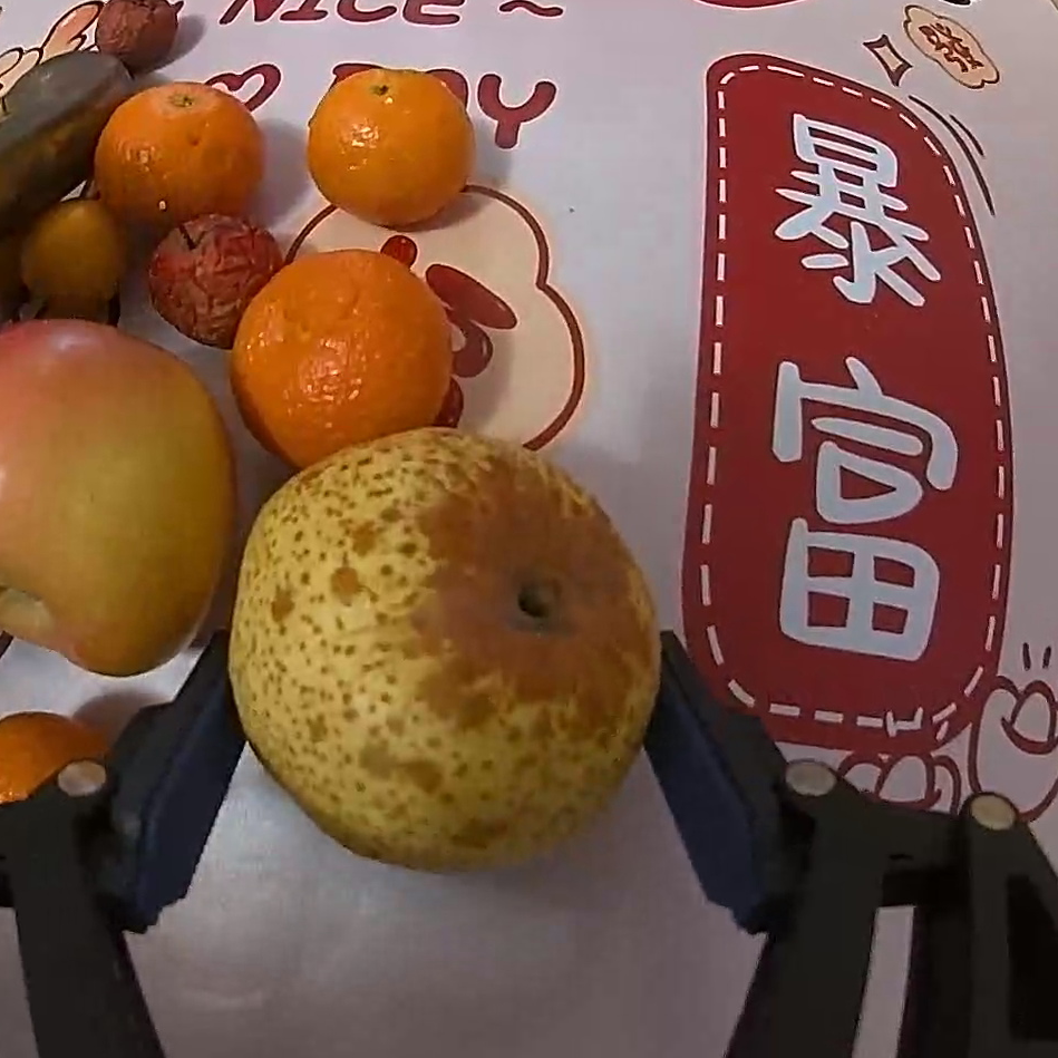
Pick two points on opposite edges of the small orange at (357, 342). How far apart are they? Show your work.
True span ≈ 4.3 cm
Endpoints: (232, 386), (444, 313)
Span in the image = √((444 − 232)² + (386 − 313)²) = 224 px
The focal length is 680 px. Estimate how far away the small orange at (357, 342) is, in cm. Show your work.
Depth = focal length × true span ÷ span in the image = 680 × 4.3 ÷ 224 = 13.1 cm
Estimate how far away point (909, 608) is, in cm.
12.9
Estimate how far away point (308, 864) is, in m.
0.12
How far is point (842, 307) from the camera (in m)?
0.15
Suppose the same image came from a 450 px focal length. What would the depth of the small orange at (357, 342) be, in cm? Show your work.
Depth = focal length × true span ÷ span in the image = 450 × 4.3 ÷ 224 = 8.6 cm
